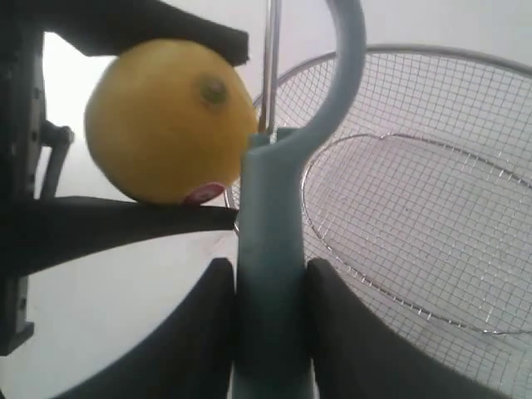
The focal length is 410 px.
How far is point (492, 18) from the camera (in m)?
0.369
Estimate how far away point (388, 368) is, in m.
0.066
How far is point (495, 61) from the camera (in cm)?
29.3
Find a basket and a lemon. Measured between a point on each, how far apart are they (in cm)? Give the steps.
Basket: pixel (416, 209), depth ≈ 33.0 cm
Lemon: pixel (162, 120), depth ≈ 12.2 cm
Difference across the image ≈ 15.6 cm
Depth difference = 33.0 − 12.2 = 20.8 cm
Total distance = √(difference across the image² + depth difference²) = √(15.6² + 20.8²) = 26.0 cm
